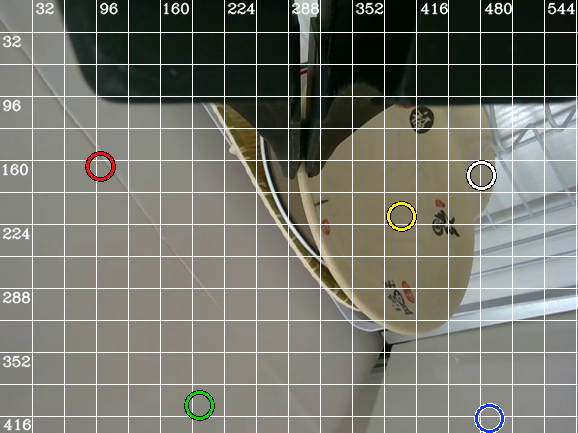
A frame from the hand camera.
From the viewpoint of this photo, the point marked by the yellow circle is 0.189m away.
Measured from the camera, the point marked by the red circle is 0.365m away.
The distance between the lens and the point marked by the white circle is 0.273m.
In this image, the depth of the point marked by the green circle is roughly 0.327m.
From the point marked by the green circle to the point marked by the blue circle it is 0.272m.
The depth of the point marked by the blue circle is 0.333m.
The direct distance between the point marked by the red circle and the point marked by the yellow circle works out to 0.312m.
